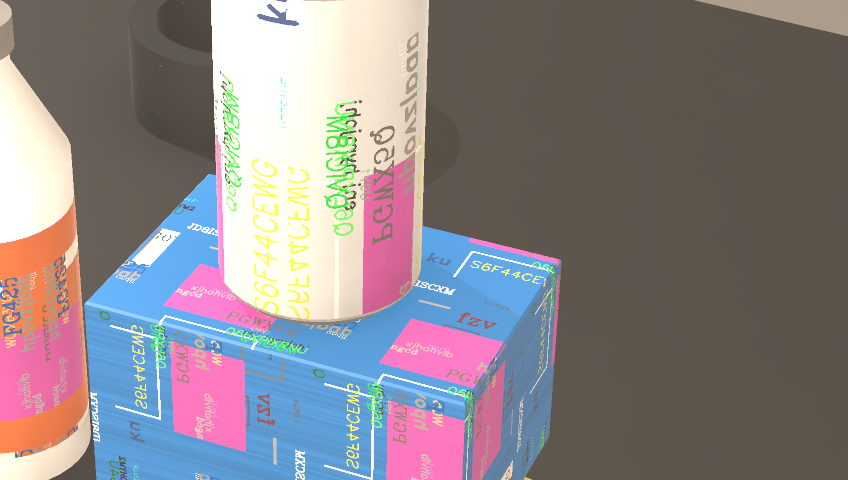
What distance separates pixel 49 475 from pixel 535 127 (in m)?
0.350

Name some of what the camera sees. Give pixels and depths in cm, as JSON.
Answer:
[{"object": "box", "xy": [320, 385], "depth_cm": 69.9}]

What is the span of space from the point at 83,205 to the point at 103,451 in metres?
0.320

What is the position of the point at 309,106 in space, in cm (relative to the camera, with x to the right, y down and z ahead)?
(-3.4, -4.0, 66.5)

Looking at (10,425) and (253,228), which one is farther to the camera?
(10,425)

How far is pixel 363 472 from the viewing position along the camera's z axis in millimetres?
711

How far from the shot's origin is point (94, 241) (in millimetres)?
1030

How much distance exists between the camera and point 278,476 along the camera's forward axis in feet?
2.384

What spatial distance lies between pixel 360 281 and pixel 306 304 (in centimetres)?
1.8

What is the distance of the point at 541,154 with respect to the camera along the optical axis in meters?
1.106

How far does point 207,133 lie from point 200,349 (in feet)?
1.289

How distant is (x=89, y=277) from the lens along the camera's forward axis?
1.006 metres

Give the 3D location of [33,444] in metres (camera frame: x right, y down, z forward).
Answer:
(-0.152, 0.080, 0.874)

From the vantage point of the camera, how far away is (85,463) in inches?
35.27

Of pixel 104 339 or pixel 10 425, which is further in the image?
pixel 10 425

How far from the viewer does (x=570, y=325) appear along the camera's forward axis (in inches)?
38.75

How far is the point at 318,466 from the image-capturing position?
71.7 cm

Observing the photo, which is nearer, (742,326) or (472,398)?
(472,398)
